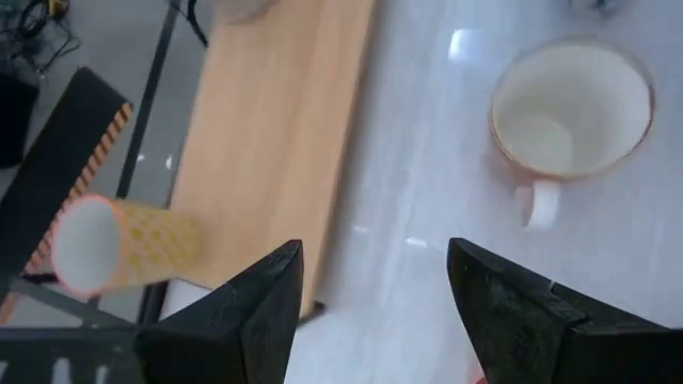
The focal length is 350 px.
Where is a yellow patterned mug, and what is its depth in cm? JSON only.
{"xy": [126, 244], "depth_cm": 27.5}
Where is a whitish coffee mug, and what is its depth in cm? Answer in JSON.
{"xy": [572, 106], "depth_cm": 23.5}
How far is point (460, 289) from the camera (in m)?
0.095
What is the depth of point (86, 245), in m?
0.282
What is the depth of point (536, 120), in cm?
33.4
